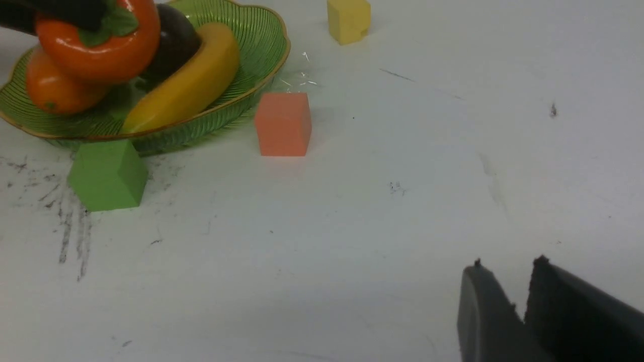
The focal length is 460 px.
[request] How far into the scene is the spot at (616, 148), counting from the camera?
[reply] 0.327 metres
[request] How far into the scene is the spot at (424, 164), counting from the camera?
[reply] 0.333 metres
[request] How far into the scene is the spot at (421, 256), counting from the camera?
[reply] 0.273 metres
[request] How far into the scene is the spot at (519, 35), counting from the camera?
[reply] 0.457 metres
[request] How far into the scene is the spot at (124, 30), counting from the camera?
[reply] 0.325 metres
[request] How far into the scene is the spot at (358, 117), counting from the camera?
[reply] 0.383 metres
